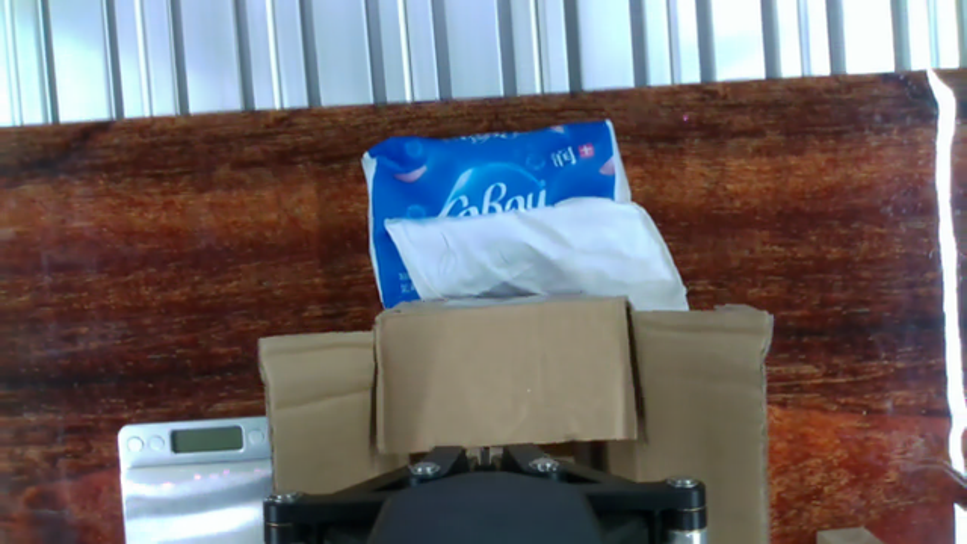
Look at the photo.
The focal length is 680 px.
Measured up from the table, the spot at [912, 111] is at zero centimetres.
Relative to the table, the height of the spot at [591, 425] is fourteen centimetres.
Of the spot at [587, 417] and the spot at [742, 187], the spot at [587, 417] is higher.
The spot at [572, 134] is four centimetres above the table.
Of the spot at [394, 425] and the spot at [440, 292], the spot at [394, 425] is higher.
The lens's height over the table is forty-two centimetres.
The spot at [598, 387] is fourteen centimetres above the table.
